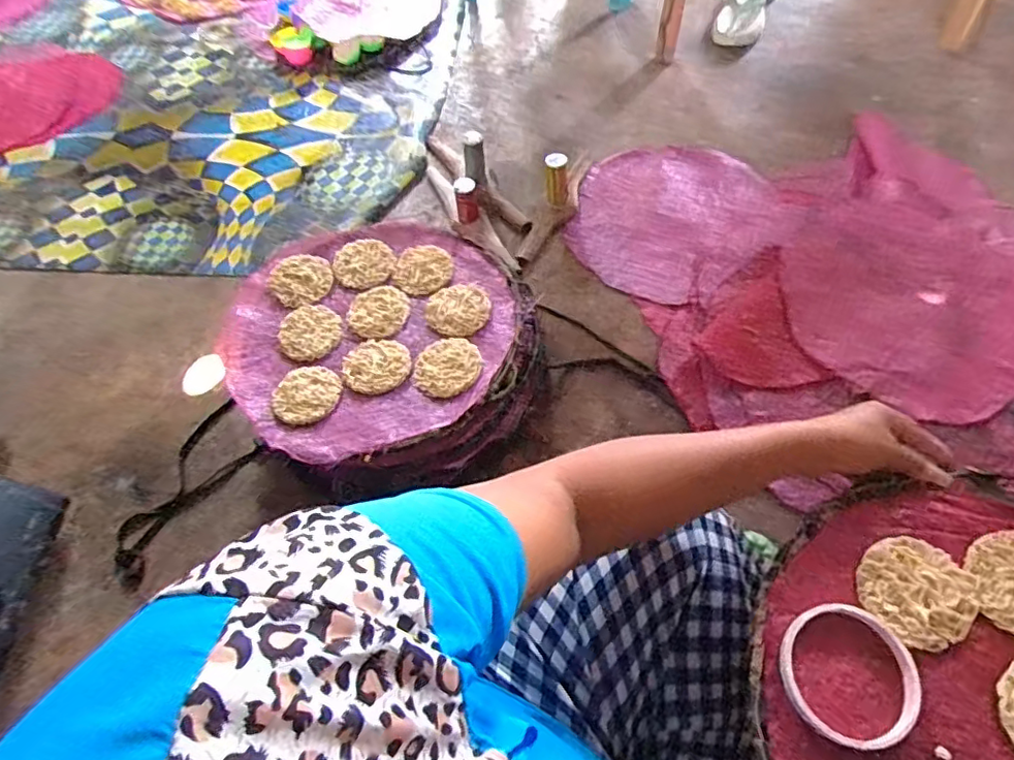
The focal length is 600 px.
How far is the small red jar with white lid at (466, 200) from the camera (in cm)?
98.7
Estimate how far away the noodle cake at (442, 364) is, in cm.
70.1
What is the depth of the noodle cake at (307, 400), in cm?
69.4
